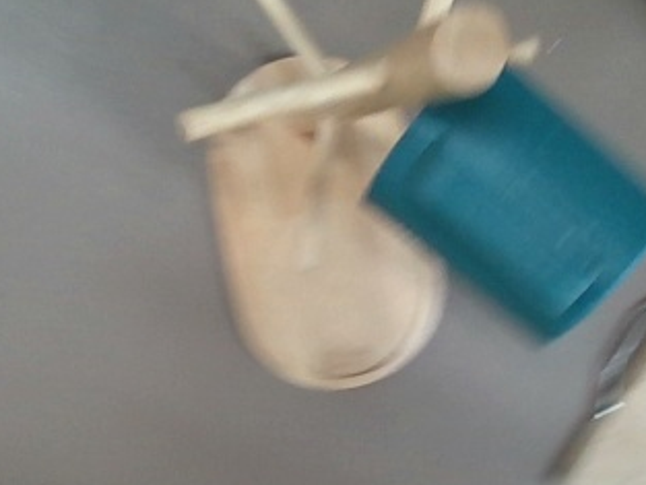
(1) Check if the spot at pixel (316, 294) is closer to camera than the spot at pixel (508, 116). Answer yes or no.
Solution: no
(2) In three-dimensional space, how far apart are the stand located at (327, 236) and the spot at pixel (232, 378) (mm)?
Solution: 115 mm
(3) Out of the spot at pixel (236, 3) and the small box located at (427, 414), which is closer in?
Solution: not in view
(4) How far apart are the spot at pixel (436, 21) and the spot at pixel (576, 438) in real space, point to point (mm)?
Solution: 436 mm
